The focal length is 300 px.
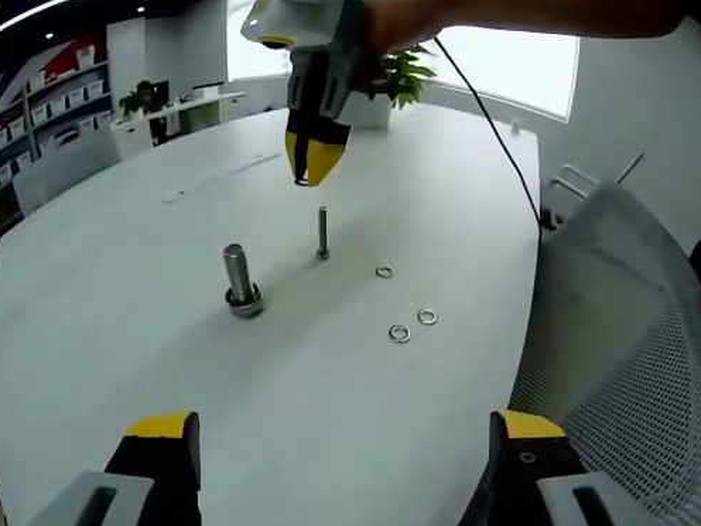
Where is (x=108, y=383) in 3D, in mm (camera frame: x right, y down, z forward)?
(-213, 102, 183)

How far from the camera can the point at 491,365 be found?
22.8 centimetres

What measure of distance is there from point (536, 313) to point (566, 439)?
0.838ft

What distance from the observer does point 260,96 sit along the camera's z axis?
3.50 meters

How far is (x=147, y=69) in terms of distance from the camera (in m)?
3.23

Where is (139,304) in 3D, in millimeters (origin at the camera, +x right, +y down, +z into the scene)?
(-228, 41, 263)

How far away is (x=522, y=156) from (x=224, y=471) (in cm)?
114.7

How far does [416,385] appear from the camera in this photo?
0.699 ft

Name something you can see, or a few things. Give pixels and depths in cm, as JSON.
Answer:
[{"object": "large upright bolt", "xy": [239, 276], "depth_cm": 24.2}, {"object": "thin small upright bolt", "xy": [322, 231], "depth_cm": 32.1}]

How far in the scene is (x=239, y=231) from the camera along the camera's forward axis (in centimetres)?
38.4

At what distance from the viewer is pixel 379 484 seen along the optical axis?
0.15m

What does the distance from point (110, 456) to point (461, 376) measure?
0.943ft

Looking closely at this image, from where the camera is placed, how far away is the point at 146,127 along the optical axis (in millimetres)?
1909

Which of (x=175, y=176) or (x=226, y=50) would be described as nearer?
(x=175, y=176)

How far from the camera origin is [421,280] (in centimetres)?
31.5

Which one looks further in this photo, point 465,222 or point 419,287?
point 465,222

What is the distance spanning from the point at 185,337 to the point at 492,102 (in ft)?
8.99

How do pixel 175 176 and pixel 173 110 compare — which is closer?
pixel 175 176
